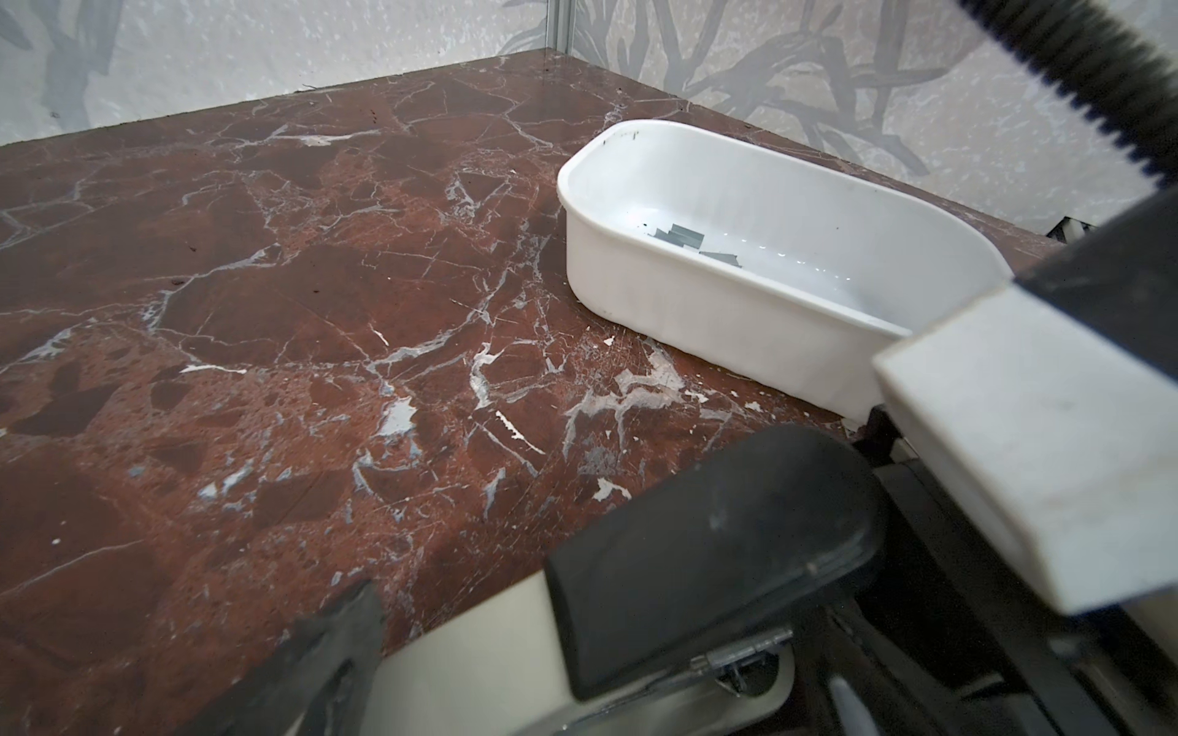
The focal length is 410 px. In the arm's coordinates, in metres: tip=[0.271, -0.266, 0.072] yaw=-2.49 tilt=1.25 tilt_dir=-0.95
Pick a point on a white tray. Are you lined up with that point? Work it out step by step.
White tray: pixel (861, 264)
Where the gripper would land if it went straight down: (561, 669)
Error right in the image ≈ 0.206 m
Error up in the image ≈ 0.228 m
Image right, in the arm's axes = (cos(yaw), sin(yaw)) = (cos(-2.49), sin(-2.49)) = (-0.795, -0.606)
Image up, in the arm's axes = (-sin(yaw), cos(yaw)) = (0.606, -0.795)
Move = error right · image right + error up · image up = 0.206 · (-0.795, -0.606) + 0.228 · (0.606, -0.795) = (-0.026, -0.306) m
New position = tip + move = (0.271, -0.266) + (-0.026, -0.306) = (0.245, -0.572) m
Length of the move = √((-0.026)² + (-0.306)²) = 0.307 m
Lined up (within 0.02 m)? 0.307 ≥ 0.02, so no
